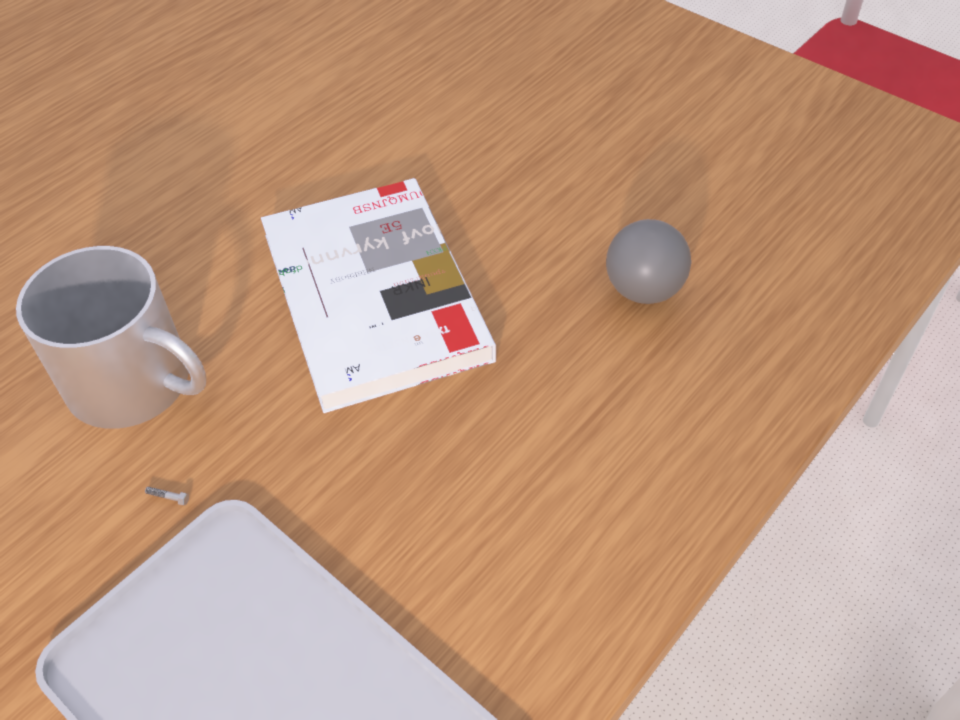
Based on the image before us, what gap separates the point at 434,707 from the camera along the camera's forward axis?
0.574m

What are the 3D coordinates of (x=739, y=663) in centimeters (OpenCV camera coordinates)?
(39.4, 46.1, 154.5)

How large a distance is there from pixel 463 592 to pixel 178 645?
171 millimetres

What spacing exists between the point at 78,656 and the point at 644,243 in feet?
1.482

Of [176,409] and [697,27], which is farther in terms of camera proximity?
[697,27]

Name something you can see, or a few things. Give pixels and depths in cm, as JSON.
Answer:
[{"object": "book", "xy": [375, 294], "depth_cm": 74.7}, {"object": "mug", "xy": [119, 361], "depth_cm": 65.3}]

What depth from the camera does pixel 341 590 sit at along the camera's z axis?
2.006 feet

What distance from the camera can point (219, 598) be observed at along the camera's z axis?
2.027 feet

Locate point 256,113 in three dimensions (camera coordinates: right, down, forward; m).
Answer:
(-0.200, -0.221, 0.913)

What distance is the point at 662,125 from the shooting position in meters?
0.890

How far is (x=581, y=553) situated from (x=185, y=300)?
0.360 meters

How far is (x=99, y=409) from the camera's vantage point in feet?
2.243

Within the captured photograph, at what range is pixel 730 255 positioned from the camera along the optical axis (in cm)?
79.1

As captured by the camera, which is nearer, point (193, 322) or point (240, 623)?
point (240, 623)

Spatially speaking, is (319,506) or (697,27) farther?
(697,27)

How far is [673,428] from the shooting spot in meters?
0.692

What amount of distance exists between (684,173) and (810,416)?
10.04 inches

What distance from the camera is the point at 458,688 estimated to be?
1.879 feet
